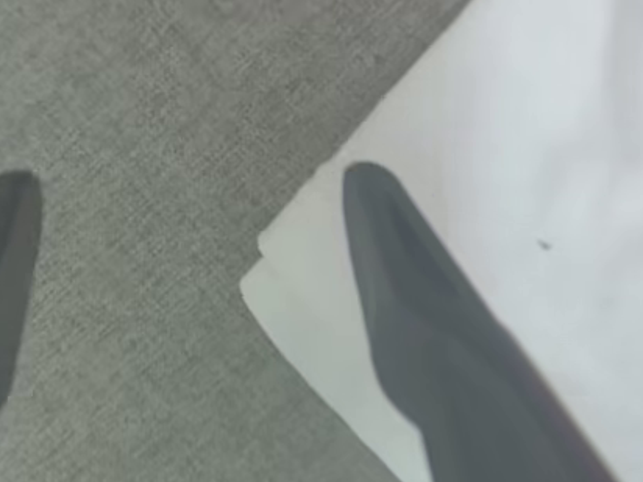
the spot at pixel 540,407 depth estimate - 7.3 centimetres
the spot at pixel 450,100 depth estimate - 15.2 centimetres
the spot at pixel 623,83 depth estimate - 15.0 centimetres
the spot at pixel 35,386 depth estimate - 16.6 centimetres
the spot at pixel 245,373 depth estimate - 16.6 centimetres
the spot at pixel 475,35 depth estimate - 15.0 centimetres
